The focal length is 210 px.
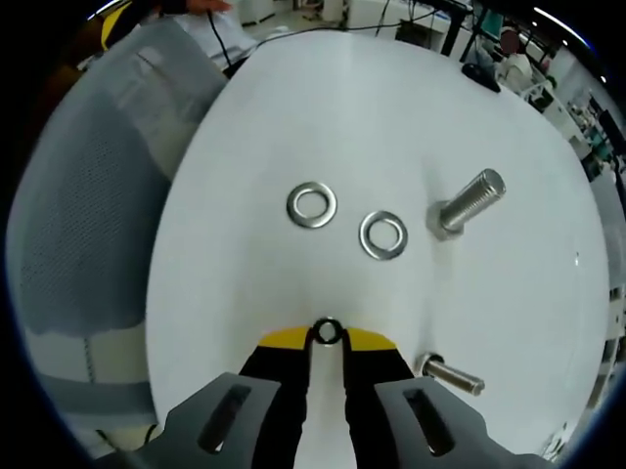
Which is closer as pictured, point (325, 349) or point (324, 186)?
point (325, 349)

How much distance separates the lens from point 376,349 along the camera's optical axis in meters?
0.082

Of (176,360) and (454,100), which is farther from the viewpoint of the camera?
(454,100)

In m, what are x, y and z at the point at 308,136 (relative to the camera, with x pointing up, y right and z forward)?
(0.092, -0.010, 0.170)

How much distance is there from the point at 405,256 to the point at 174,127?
10.40 inches

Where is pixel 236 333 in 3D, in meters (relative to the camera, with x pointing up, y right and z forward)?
(-0.064, -0.056, 0.121)

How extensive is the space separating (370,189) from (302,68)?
8.46 inches

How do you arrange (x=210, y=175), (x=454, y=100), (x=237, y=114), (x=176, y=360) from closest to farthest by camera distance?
(x=176, y=360) → (x=210, y=175) → (x=237, y=114) → (x=454, y=100)

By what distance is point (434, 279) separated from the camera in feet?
0.433

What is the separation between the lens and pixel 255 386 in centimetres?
5.8

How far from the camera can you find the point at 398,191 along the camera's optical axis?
0.501 ft

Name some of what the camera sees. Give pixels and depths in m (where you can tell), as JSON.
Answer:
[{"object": "grey mesh chair", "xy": [89, 195]}, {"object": "small washer", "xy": [328, 333], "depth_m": 0.122}, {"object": "small bolt", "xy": [449, 375], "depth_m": 0.080}, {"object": "large bolt", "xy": [469, 204], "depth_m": 0.100}]

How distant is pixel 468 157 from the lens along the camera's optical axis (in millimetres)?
170

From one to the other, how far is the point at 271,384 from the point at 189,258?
0.119 meters

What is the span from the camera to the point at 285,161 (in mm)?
161

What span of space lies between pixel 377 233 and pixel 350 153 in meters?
0.072

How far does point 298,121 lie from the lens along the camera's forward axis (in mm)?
176

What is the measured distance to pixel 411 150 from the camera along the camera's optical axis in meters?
0.167
